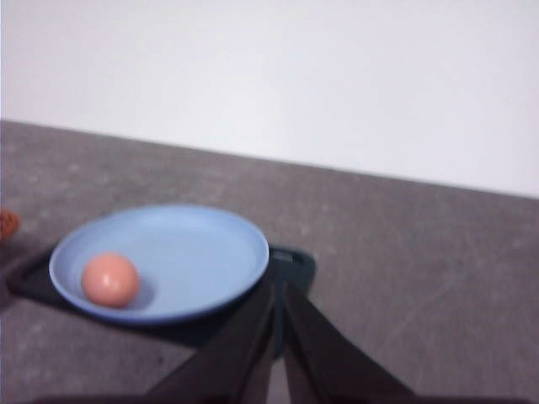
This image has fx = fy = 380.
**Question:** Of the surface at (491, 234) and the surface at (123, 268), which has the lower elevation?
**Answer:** The surface at (491, 234).

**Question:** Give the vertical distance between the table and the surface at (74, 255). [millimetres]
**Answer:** Around 21 mm.

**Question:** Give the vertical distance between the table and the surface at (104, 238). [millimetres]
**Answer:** Around 18 mm.

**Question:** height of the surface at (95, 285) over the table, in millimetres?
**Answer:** Around 38 mm.

